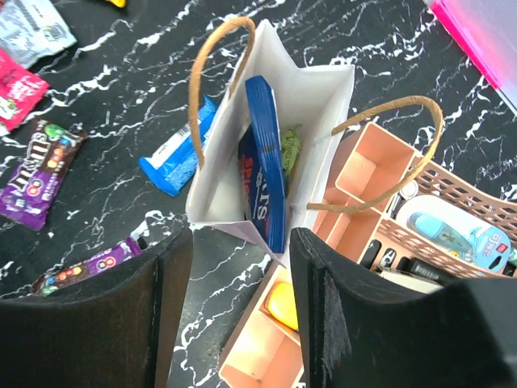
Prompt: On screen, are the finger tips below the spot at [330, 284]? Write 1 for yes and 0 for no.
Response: 0

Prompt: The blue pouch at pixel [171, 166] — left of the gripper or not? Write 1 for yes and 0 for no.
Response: 1

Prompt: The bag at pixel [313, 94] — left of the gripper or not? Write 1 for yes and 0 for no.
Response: 0

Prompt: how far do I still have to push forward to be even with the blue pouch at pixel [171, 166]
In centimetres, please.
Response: About 19.4 centimetres

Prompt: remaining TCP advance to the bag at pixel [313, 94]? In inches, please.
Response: About 5.6 inches

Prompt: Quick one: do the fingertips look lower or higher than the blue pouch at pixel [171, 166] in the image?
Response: Lower

